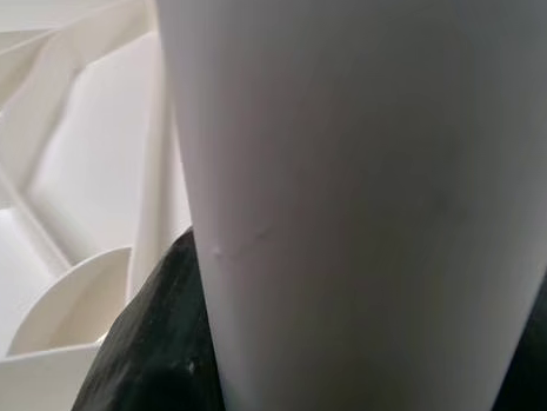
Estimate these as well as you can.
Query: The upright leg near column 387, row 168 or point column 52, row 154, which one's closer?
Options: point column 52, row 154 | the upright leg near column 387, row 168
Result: the upright leg near column 387, row 168
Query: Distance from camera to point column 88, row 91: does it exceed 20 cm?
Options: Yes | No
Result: Yes
